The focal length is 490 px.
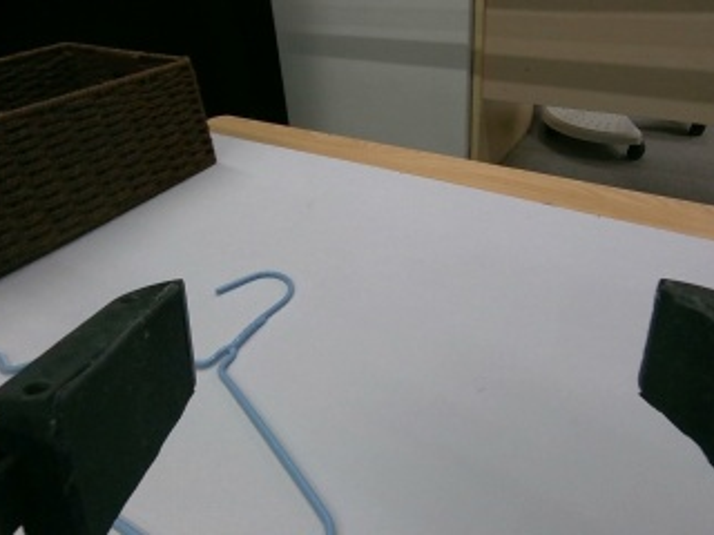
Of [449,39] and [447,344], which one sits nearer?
[447,344]

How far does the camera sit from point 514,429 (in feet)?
0.840

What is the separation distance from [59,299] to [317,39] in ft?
4.949

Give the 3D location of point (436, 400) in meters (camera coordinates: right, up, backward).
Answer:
(0.046, -0.076, -0.277)

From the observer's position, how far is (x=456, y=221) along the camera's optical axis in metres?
0.422

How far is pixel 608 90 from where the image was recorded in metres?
1.239

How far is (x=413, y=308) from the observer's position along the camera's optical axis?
34.0 centimetres

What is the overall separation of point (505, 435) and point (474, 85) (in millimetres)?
1365

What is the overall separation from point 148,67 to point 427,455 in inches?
20.69

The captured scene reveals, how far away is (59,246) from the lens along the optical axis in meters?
0.456

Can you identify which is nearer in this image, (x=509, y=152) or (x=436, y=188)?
(x=436, y=188)

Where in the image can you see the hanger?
(244,335)

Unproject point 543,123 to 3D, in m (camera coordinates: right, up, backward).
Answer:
(0.759, 0.586, -1.946)

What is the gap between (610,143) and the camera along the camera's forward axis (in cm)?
174.1

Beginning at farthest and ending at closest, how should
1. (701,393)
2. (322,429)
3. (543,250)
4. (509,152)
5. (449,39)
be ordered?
(509,152) > (449,39) > (543,250) > (322,429) > (701,393)

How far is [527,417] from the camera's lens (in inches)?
10.23

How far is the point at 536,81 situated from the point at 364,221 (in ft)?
3.739

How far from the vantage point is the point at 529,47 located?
1.310 m
